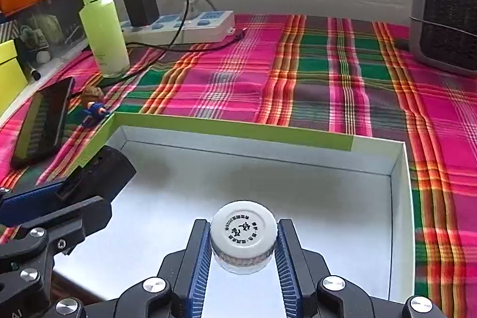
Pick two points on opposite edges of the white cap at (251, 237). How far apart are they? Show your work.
Real size ≈ 2.5 cm
Edge pixels: (210, 237), (276, 237)
Size in the image = 276 − 210 = 66 px
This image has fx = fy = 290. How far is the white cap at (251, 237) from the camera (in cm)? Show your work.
Distance from the camera = focal length × real size ÷ size in the image = 290 × 2.5 ÷ 66 = 11.0 cm
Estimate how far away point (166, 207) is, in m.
0.209
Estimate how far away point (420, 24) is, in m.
0.278
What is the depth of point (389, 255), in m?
0.159
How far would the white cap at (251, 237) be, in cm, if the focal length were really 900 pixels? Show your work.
Distance from the camera = focal length × real size ÷ size in the image = 900 × 2.5 ÷ 66 = 34.1 cm
